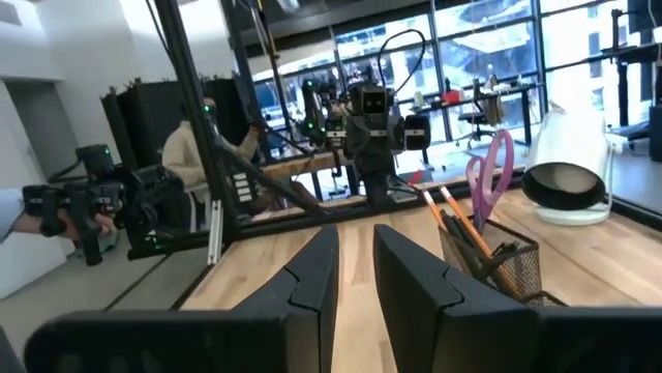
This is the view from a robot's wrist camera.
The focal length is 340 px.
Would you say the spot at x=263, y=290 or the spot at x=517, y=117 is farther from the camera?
spot at x=517, y=117

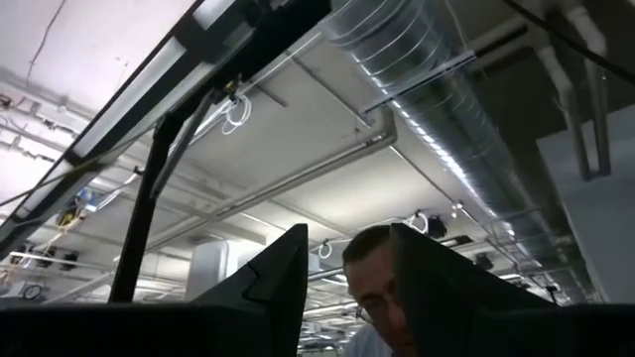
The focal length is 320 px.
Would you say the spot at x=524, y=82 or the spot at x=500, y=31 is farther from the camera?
spot at x=524, y=82

